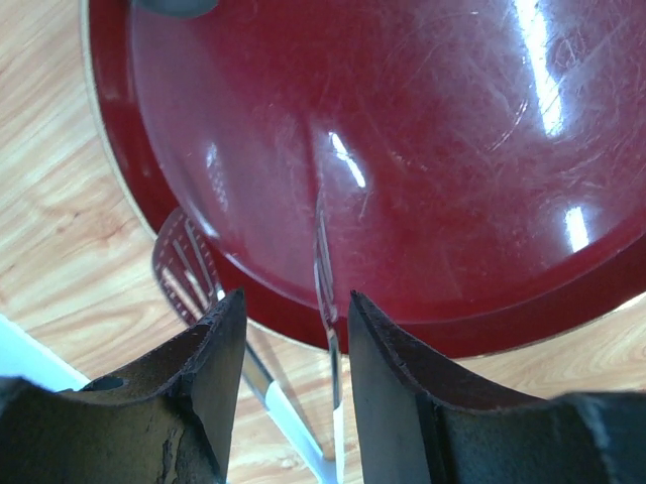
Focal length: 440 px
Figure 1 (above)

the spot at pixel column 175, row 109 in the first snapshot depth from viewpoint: 198 mm.
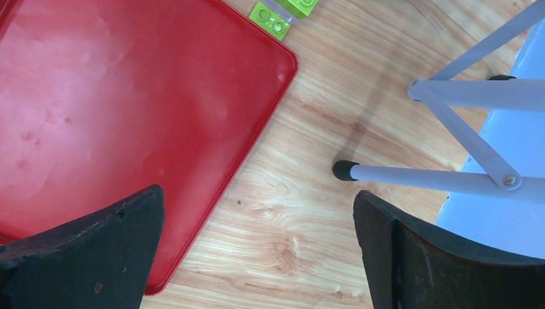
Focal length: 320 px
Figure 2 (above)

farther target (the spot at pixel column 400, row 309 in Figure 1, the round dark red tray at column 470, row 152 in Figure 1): The spot at pixel column 400, row 309 in Figure 1.
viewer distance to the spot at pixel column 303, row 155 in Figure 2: 299 mm.
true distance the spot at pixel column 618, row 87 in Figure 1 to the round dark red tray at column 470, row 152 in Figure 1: 67 mm.
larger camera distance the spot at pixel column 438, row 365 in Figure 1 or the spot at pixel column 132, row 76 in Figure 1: The spot at pixel column 132, row 76 in Figure 1.
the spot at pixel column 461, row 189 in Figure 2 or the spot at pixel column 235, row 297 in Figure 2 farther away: The spot at pixel column 235, row 297 in Figure 2.
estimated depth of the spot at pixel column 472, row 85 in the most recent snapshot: 236 mm.
